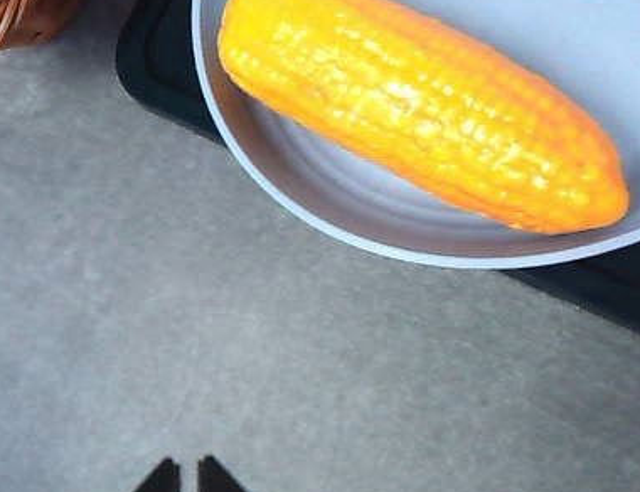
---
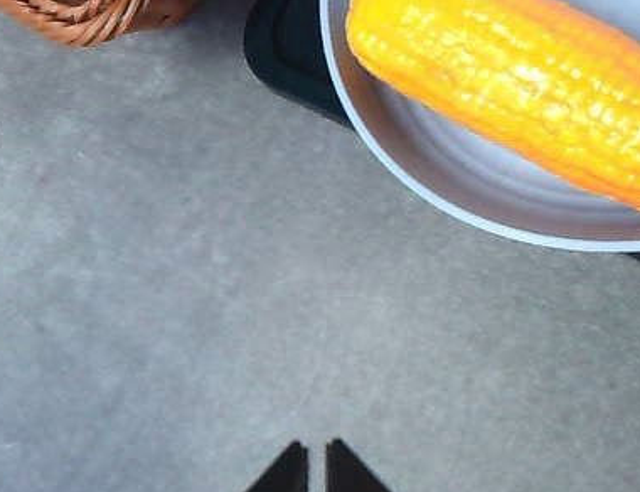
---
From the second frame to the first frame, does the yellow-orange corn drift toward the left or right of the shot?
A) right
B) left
B
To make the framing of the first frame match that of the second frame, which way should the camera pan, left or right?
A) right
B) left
B
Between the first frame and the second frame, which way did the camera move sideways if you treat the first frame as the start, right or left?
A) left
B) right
A
